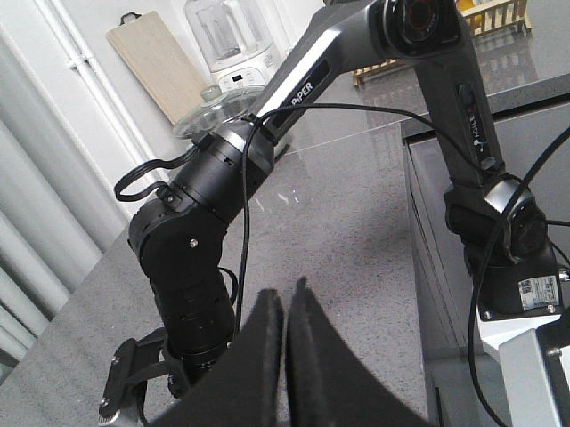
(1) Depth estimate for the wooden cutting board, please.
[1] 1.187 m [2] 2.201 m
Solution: [1]
